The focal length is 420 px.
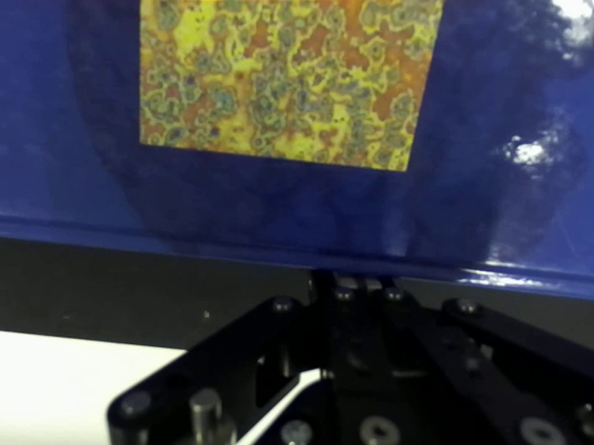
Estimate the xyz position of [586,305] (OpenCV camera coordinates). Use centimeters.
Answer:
(11.6, 3.3, 18.2)

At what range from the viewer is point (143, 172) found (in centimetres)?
12.0

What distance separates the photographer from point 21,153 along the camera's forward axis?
0.12 meters

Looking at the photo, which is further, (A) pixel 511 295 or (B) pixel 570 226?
(A) pixel 511 295

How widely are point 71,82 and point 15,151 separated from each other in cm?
2.7

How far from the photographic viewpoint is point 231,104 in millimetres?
115

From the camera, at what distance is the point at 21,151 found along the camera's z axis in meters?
0.12

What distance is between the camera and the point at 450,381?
0.282ft

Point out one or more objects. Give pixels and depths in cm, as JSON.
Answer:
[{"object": "blue cover", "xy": [26, 136], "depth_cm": 11.5}]

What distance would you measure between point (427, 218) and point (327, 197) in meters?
0.03

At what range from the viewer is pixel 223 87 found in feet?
0.37

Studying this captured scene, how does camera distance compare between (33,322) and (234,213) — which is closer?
(234,213)

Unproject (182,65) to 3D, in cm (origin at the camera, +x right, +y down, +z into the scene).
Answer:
(-3.1, -4.2, 11.0)

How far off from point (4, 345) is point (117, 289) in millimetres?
66

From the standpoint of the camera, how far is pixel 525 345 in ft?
0.35

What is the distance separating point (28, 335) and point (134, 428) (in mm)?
144

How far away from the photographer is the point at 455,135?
0.12 meters

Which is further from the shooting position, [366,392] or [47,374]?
[47,374]
